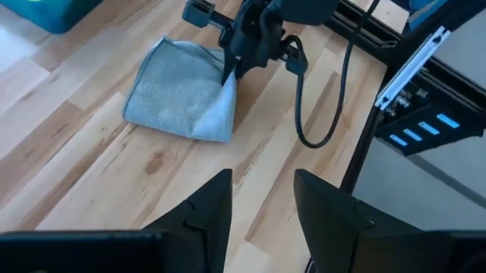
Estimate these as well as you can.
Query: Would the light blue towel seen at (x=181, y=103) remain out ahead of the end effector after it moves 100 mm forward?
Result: Yes.
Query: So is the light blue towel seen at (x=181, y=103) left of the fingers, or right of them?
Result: Left.
